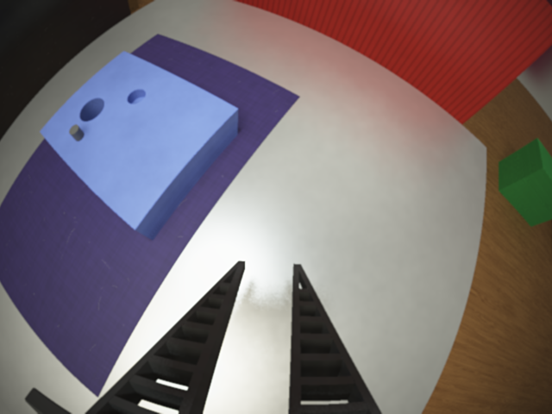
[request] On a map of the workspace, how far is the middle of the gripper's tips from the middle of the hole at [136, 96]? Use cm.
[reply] around 21.5 centimeters
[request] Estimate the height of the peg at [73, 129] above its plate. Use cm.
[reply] around 1.3 centimeters
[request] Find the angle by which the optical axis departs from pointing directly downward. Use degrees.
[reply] around 20 degrees
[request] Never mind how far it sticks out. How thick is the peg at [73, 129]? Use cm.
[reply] around 1.2 centimeters
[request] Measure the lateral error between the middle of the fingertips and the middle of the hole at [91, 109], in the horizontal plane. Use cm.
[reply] around 24.4 centimeters
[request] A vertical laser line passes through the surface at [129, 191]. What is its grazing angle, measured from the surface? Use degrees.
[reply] around 90 degrees
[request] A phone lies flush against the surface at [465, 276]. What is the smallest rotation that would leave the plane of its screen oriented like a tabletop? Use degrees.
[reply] around 0 degrees
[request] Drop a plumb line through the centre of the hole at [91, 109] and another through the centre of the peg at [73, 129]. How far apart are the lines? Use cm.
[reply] around 3.5 centimeters
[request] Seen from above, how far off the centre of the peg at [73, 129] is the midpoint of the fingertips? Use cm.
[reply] around 22.5 centimeters
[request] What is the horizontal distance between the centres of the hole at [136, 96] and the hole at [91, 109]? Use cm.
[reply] around 5.5 centimeters
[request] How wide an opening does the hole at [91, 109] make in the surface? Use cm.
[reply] around 3.3 centimeters
